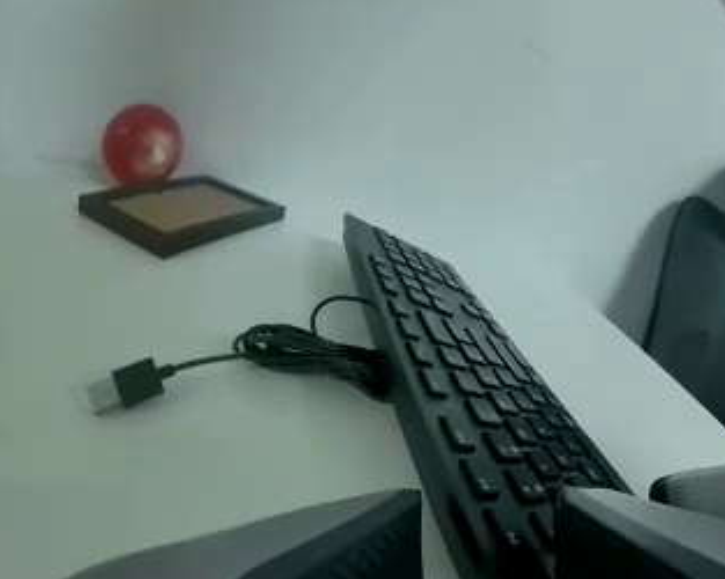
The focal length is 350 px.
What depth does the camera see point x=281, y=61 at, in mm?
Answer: 374 millimeters from the camera.
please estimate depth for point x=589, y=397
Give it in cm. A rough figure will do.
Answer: Around 24 centimeters.
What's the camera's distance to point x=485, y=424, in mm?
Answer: It's 134 millimeters away.
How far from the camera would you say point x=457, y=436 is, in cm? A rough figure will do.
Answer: It's roughly 12 centimeters from the lens.
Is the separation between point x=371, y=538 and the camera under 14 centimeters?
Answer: Yes
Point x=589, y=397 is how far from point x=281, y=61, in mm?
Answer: approx 461 millimeters
